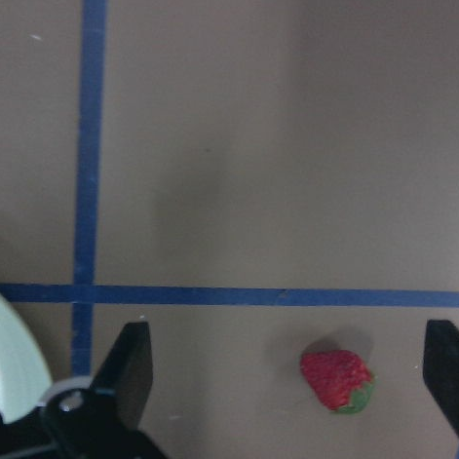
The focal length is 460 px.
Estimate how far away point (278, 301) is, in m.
0.240
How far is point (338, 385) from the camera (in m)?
0.231
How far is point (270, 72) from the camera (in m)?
0.206
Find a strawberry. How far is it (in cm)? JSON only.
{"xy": [341, 381], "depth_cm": 23.1}
